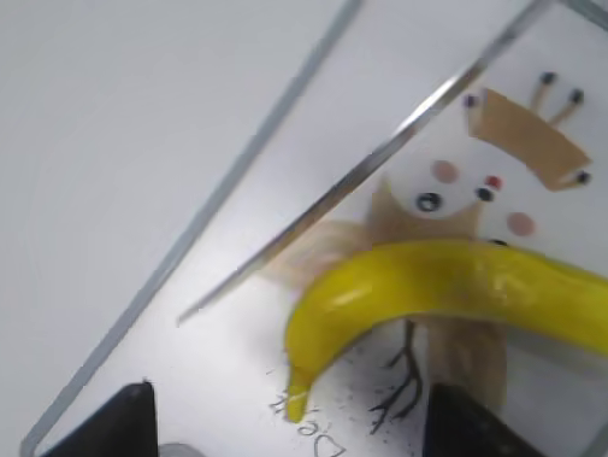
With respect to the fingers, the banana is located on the right.
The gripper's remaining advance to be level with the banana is 13.2 cm.
